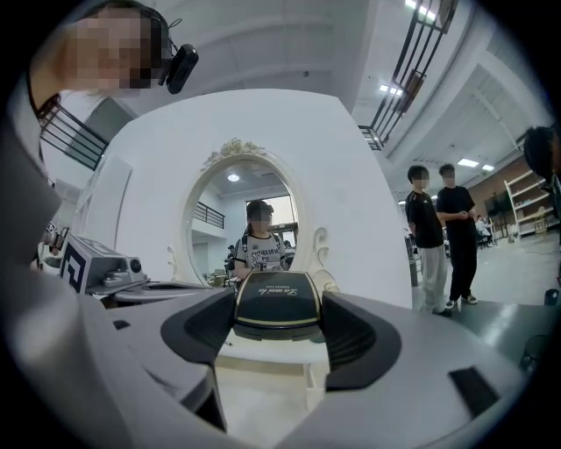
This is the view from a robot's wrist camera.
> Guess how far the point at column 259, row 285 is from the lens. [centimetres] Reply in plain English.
Looking through the camera, the point at column 259, row 285 is about 10.9 cm away.
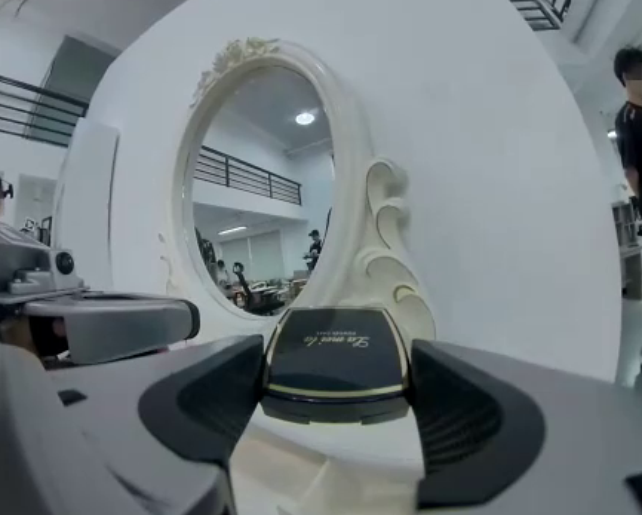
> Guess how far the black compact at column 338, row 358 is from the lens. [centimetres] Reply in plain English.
Looking through the camera, the black compact at column 338, row 358 is about 10.8 cm away.
